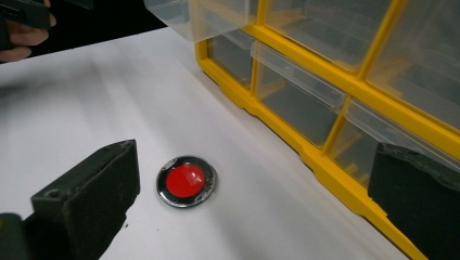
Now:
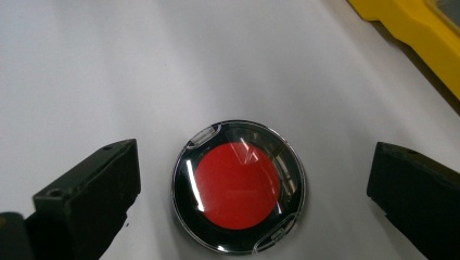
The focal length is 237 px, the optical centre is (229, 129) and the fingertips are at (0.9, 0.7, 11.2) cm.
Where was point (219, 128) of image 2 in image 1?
[176, 160]
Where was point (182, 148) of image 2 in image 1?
[160, 170]
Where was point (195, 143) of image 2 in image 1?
[165, 167]
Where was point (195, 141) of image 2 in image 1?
[165, 167]
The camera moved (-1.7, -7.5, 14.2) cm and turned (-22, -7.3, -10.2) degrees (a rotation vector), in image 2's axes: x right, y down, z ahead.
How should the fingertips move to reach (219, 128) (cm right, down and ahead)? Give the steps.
Same point in image 1: (176, 160)
Lens distortion: small
Without the rotation = (176, 160) rotated by (22, 7.3, 10.2) degrees = (210, 61)
Shift in y = 61 - 128 = -67 px
Pixels from centre = 61 - 129 = -68 px
Depth = (focal length * move down - pixels from centre * move ahead) / shift = (237 * (-7.5) - (-68) * 14.2) / (-67) = (-1777.5 - (-965.6)) / (-67) = -811.9 / (-67) = 12.1 cm
Right of the camera = (x - centre x) * depth / focal length = (219 - 229) * 12.1 / 237 = -0.5 cm
Down from the camera = (y - centre y) * depth / focal length = (128 - 129) * 12.1 / 237 = -0.1 cm
From the fingertips = (right, down, depth) - fingertips = (-0.5, -0.1, 12.1) - (0.9, 0.7, 11.2) = (-1.4, -0.8, 0.9) cm
Between the fingers? maybe
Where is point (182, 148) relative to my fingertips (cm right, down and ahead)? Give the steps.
Same point in image 1: (160, 170)
Lens distortion: small
Without the rotation = (160, 170) rotated by (22, 7.3, 10.2) degrees = (193, 68)
Shift in y = 68 - 148 = -80 px
Pixels from centre = 68 - 129 = -61 px
Depth = (focal length * move down - pixels from centre * move ahead) / shift = (237 * (-7.5) - (-61) * 14.2) / (-80) = (-1777.5 - (-866.2)) / (-80) = -911.3 / (-80) = 11.4 cm
Right of the camera = (x - centre x) * depth / focal length = (182 - 229) * 11.4 / 237 = -2.3 cm
Down from the camera = (y - centre y) * depth / focal length = (148 - 129) * 11.4 / 237 = 0.9 cm
From the fingertips = (right, down, depth) - fingertips = (-2.3, 0.9, 11.4) - (0.9, 0.7, 11.2) = (-3.2, 0.2, 0.2) cm
Between the fingers? maybe
